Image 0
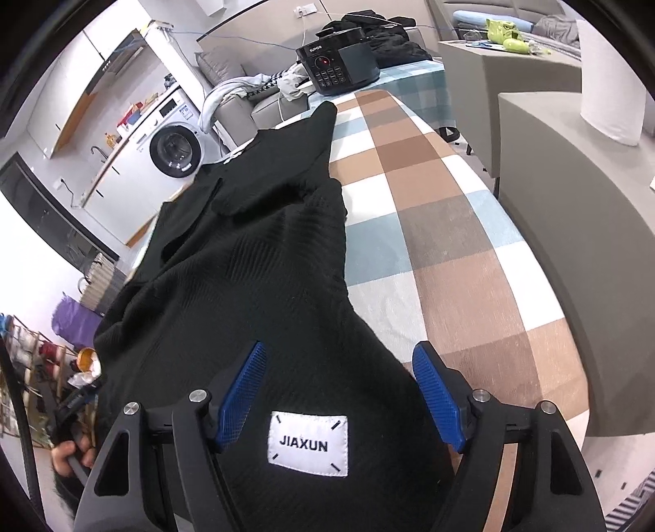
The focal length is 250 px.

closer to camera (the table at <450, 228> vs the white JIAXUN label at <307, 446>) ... white JIAXUN label
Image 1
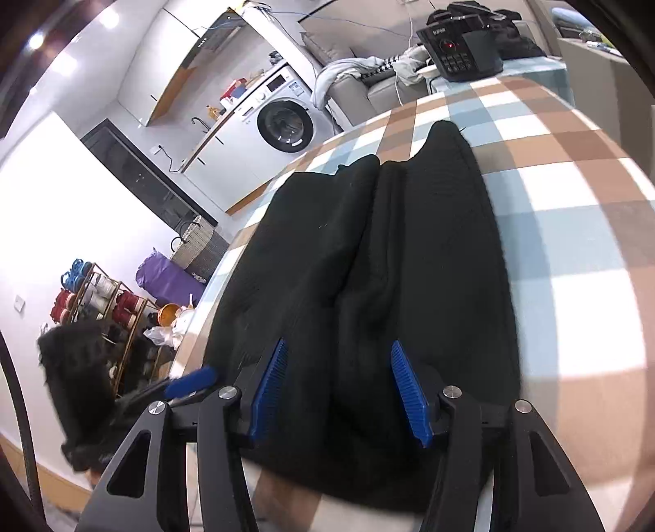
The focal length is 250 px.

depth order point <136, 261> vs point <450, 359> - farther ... point <136, 261>
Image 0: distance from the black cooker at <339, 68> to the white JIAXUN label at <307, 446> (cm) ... 111.5
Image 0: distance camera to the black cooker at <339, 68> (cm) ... 72.6
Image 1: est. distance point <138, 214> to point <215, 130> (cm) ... 125.6
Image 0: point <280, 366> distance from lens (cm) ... 18.3
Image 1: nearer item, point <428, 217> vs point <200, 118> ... point <428, 217>
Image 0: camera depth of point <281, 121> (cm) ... 150.0
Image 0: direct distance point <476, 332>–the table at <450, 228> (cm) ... 9.3
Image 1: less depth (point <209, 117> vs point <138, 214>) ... point <138, 214>
